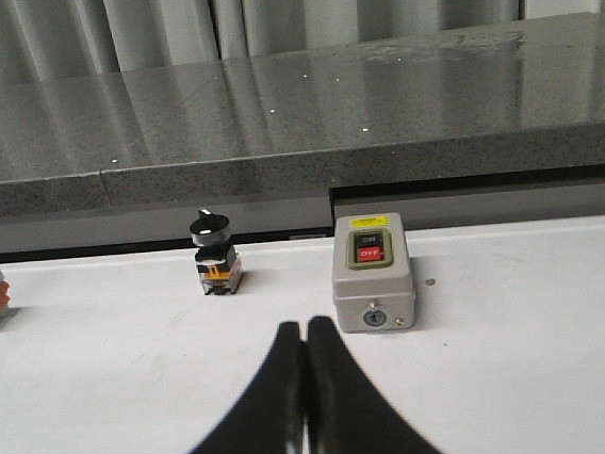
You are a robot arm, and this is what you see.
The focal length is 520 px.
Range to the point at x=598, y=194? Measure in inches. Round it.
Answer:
19 in
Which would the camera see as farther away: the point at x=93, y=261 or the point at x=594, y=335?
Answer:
the point at x=93, y=261
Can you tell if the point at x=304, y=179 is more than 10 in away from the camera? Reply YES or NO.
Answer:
YES
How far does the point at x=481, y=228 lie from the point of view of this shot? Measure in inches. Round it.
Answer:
20 in
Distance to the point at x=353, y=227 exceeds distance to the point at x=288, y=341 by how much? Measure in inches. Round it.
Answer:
13 in
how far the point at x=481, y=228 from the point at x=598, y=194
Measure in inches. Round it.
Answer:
4 in
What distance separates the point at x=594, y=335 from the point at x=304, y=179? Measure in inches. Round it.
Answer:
11 in
